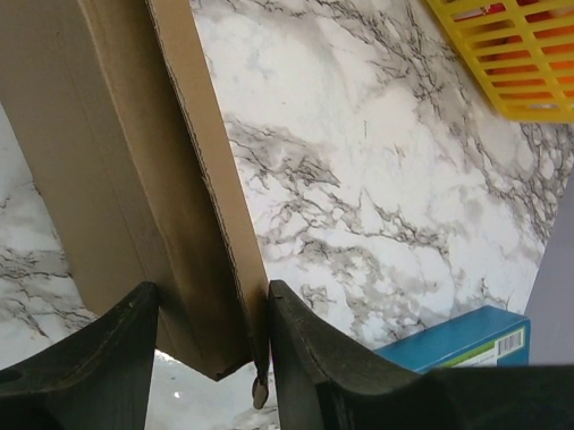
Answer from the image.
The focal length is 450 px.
Prompt: pointing line of jaws within 3.8cm of the box at pixel x=115, y=115
(Y/N)
Response: N

Prompt: Left/right offset of the blue carton at pixel x=490, y=336 with respect to the end effector? Tell me briefly.
Response: Just about 22.8cm right.

Prompt: how far forward must the claw go to be level with the blue carton at pixel x=490, y=336
Tell me briefly.
Response: 9.2cm along the approach axis.

Prompt: How far forward along the approach axis does the box at pixel x=115, y=115 sit relative to the gripper's fingertips? Tell me briefly.
Response: 2.1cm ahead.

